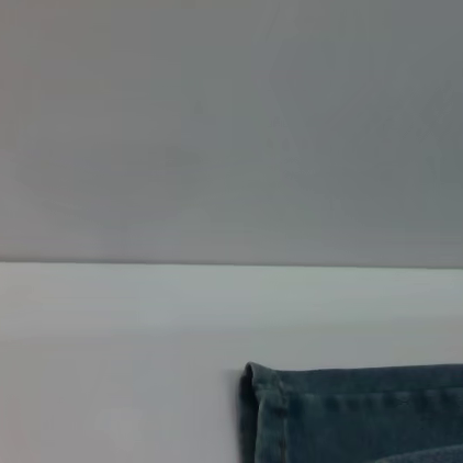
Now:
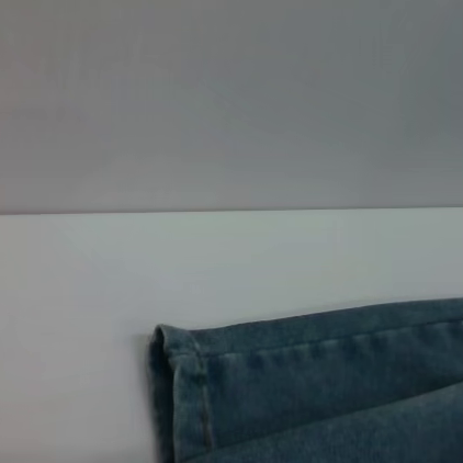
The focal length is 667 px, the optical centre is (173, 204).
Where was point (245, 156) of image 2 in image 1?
[334, 222]
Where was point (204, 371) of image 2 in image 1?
[286, 406]
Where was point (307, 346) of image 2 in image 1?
[381, 395]
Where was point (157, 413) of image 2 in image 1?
[243, 437]
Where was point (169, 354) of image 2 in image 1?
[256, 388]
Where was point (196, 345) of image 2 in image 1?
[281, 383]
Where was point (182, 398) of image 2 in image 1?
[264, 426]
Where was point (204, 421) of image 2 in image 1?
[283, 448]
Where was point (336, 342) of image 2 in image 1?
[408, 394]
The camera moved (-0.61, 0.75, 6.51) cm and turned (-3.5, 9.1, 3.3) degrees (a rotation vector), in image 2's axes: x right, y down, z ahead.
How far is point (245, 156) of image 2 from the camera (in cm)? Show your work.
Same point in image 1: (334, 222)
Lens distortion: small
Corrected for the turn = (334, 222) rotated by (3.5, -9.1, -3.3) degrees = (225, 175)
Parallax in x = 225 - 245 = -20 px
Pixels from centre = 225 - 173 = 52 px
Depth = (focal length * move right - pixels from centre * move ahead) / parallax = (667 * (-0.61) - 52 * 6.51) / (-20) = (-406.87 - 338.52) / (-20) = -745.39 / (-20) = 37.3 cm
